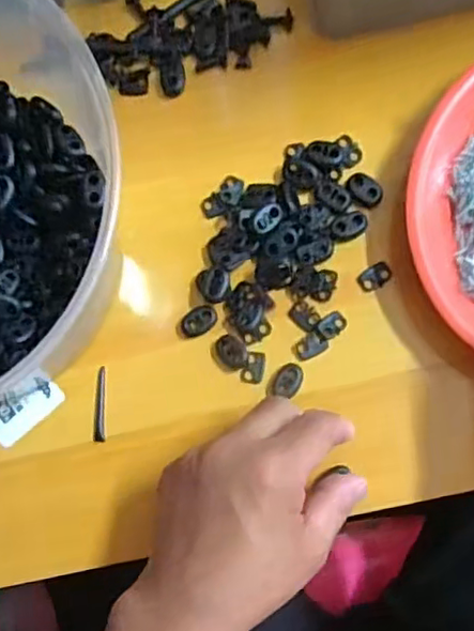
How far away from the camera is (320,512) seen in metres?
0.318

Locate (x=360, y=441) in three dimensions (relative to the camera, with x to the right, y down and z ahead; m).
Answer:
(0.071, 0.075, 0.370)

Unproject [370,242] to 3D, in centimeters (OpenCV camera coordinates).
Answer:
(7.7, -3.6, 40.1)

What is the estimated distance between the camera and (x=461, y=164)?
39.5cm

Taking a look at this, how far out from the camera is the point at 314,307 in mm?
390

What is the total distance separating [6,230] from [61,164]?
4.9cm

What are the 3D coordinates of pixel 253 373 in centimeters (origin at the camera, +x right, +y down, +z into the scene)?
(0.9, 3.8, 38.4)

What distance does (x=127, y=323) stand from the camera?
395 mm

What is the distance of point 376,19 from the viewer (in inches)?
16.23

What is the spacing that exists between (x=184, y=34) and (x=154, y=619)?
33.6 cm

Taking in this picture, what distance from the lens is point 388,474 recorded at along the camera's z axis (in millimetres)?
367

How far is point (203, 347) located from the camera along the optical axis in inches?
15.45

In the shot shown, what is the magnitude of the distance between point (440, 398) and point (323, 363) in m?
0.069

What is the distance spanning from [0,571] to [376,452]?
0.235 m

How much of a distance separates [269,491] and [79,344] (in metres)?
0.162

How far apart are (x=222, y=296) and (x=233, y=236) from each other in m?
0.034

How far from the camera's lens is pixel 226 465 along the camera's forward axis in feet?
0.968

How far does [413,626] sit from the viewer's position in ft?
1.346
